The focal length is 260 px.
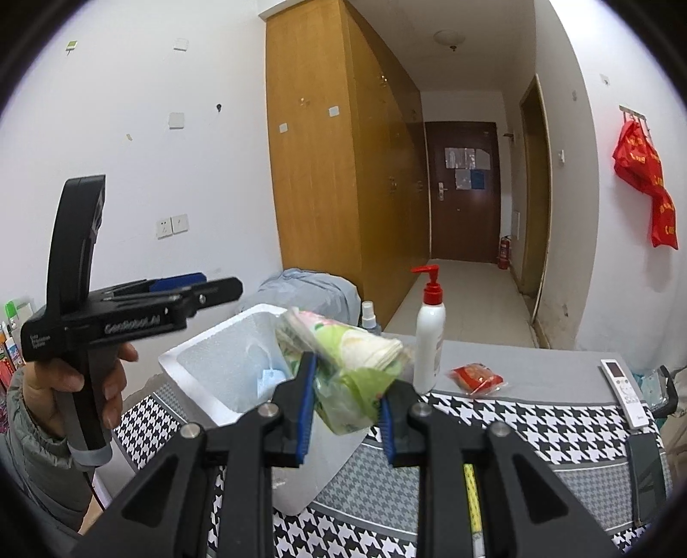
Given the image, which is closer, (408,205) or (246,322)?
(246,322)

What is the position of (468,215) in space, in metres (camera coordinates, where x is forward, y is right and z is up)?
(3.319, 1.764, 1.088)

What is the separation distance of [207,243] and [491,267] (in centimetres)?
340.3

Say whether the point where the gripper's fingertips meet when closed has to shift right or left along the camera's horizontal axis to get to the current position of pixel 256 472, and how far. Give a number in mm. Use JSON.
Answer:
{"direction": "left", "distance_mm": 24}

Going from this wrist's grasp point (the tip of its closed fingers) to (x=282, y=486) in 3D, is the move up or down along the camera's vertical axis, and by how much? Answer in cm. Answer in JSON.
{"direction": "down", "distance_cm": 13.3}

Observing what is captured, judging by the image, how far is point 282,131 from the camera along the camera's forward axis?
140.1 centimetres

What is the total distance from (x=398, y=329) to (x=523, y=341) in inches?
40.11

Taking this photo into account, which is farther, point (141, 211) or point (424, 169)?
point (424, 169)

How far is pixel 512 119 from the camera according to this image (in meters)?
2.201

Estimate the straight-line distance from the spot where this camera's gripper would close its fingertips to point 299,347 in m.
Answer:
0.025

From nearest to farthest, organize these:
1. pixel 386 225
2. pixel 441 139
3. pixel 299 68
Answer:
pixel 299 68, pixel 386 225, pixel 441 139

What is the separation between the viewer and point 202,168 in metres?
1.095

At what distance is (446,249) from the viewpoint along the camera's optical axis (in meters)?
3.646

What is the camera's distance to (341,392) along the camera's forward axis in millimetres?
102

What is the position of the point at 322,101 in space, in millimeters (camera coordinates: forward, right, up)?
(1221, -125, 1097)

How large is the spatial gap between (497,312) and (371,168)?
1661 millimetres

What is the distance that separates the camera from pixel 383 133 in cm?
165.3

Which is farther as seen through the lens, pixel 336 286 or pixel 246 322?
pixel 336 286

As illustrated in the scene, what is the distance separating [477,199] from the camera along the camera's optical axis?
3180mm

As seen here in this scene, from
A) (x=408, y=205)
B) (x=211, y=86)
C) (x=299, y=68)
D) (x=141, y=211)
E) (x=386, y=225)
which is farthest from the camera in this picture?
(x=408, y=205)

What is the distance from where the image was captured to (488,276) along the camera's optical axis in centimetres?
292.6

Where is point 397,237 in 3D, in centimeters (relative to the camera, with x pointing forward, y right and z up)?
(214.9, 45.2, 46.2)

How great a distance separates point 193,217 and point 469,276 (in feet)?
9.765

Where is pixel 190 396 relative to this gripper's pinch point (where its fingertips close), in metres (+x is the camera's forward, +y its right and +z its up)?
(0.054, -0.132, -0.053)

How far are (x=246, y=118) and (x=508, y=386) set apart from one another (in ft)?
5.713

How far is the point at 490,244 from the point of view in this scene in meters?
3.308

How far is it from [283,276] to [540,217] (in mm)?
2428
